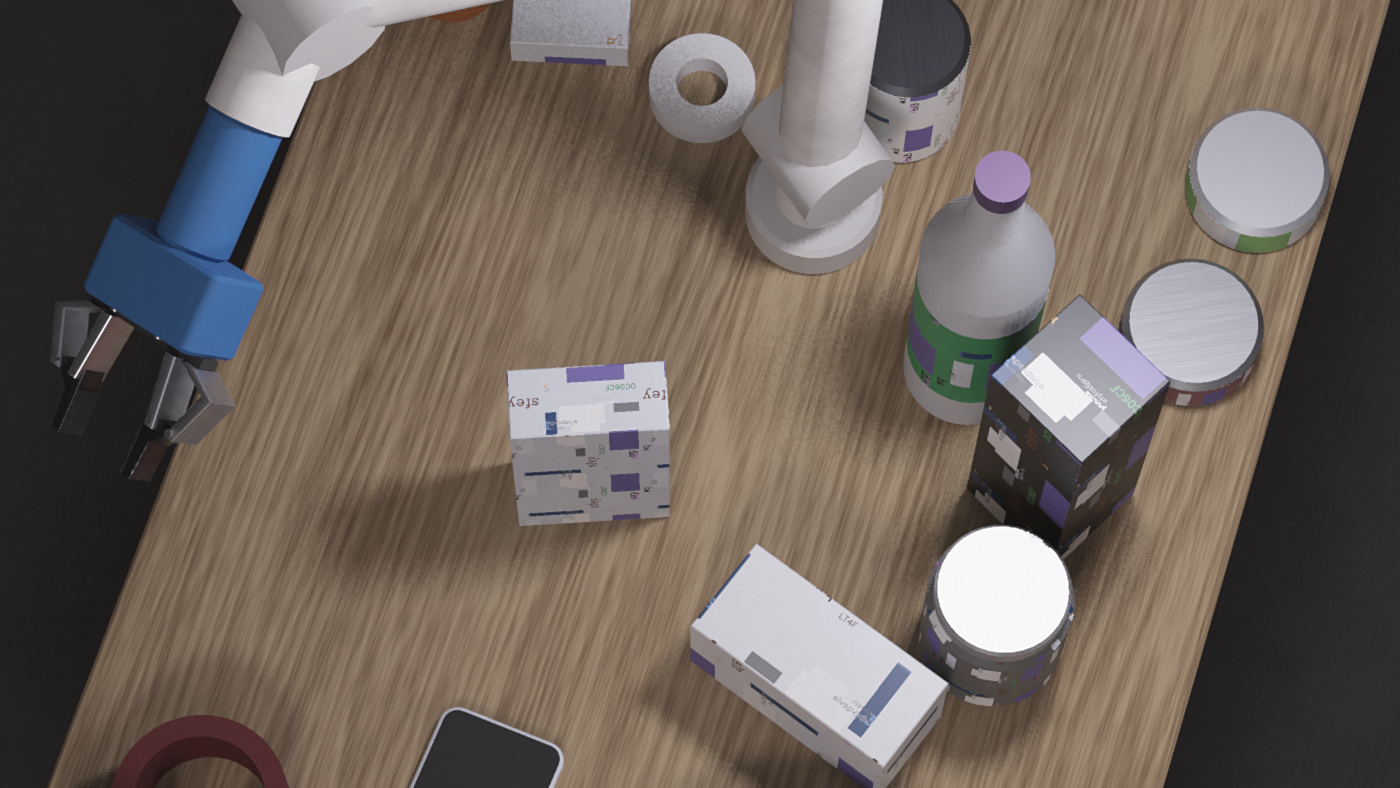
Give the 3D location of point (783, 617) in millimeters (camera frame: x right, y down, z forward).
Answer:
(48, 128, 2437)

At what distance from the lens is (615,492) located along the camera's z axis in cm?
248.3

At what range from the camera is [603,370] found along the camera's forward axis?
2392 mm

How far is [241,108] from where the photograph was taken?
2187mm

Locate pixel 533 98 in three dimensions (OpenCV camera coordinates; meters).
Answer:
(-0.103, -0.183, 2.624)

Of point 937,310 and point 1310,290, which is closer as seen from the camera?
point 937,310

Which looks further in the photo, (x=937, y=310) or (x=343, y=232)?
(x=343, y=232)

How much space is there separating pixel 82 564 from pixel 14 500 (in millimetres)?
75

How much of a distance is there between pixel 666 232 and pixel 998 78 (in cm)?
23.0

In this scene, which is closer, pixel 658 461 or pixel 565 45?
pixel 658 461

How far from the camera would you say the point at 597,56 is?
2.62 meters

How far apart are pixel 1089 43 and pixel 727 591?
447mm

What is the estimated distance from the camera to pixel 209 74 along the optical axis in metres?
3.38

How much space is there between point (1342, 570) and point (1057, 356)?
3.132ft

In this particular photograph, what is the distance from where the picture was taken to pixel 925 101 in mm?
2520

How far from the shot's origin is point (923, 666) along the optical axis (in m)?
2.43

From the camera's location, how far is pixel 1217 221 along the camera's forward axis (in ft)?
8.42
